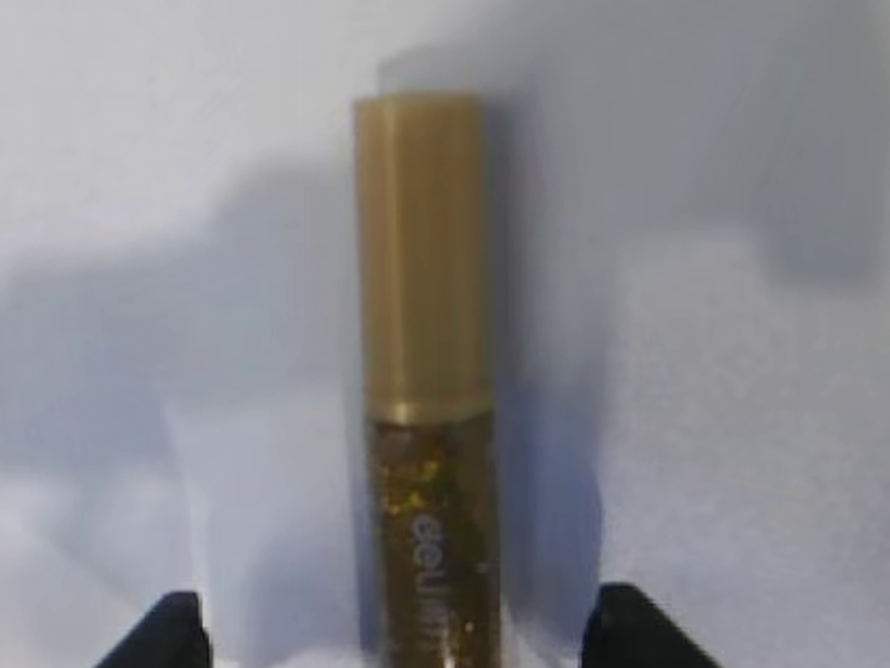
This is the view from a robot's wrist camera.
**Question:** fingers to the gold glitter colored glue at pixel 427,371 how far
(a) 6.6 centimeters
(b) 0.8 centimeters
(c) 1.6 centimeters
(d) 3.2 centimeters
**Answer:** d

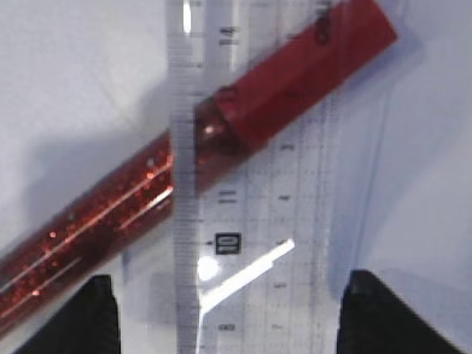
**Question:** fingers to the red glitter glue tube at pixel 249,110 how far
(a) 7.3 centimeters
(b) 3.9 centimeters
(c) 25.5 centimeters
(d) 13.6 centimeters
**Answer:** b

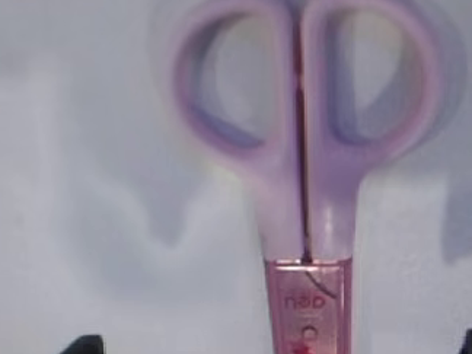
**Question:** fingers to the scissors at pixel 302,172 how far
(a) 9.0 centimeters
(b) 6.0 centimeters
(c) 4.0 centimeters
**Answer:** c

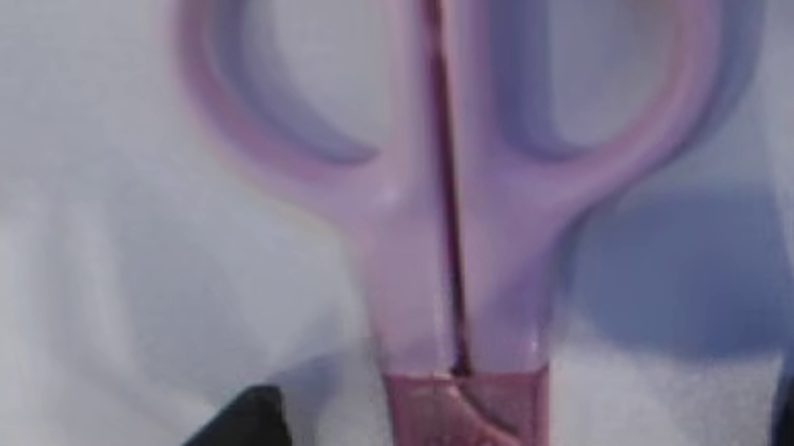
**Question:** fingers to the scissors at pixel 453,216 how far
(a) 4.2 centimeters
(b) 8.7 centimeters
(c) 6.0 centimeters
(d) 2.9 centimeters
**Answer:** d

